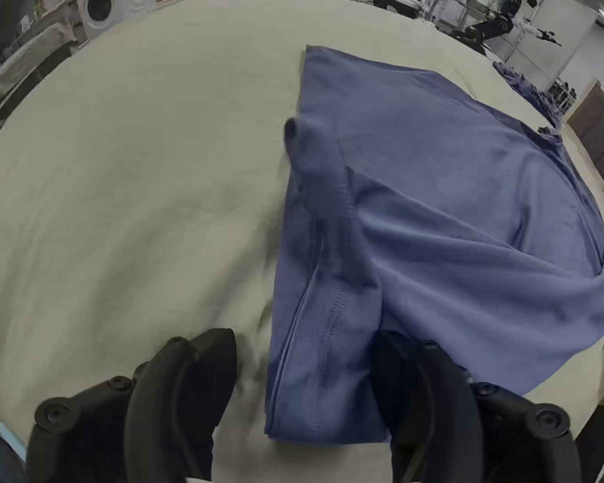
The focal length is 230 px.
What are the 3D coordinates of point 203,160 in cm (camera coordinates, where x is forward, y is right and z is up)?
(12.9, -6.1, 4.9)

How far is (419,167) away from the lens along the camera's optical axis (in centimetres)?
18.4

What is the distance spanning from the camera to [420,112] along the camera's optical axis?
21.1 centimetres

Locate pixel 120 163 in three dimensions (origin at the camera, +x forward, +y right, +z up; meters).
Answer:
(0.123, -0.126, 0.052)

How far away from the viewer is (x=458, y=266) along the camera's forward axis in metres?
0.15

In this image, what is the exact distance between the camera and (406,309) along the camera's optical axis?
136mm

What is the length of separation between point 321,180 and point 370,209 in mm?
40

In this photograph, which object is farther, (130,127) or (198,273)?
(130,127)

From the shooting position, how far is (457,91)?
0.816 feet

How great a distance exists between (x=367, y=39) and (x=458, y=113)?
18.3 centimetres

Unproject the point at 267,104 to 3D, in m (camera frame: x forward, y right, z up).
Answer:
(0.157, -0.027, 0.104)

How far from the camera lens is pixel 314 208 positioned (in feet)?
0.49

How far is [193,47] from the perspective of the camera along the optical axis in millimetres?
199

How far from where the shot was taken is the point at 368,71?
0.22m

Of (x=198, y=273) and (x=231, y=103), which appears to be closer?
(x=198, y=273)

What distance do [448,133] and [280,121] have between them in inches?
7.51

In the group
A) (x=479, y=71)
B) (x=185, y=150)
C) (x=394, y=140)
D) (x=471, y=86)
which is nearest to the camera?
(x=185, y=150)

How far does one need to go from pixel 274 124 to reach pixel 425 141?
15.1cm

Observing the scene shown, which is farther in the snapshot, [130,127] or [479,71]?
[479,71]

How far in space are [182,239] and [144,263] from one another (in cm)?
2.4

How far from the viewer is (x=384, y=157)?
17.9cm

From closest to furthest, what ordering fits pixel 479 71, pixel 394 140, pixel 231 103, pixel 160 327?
pixel 160 327, pixel 231 103, pixel 394 140, pixel 479 71

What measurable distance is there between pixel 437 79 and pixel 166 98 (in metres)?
0.34
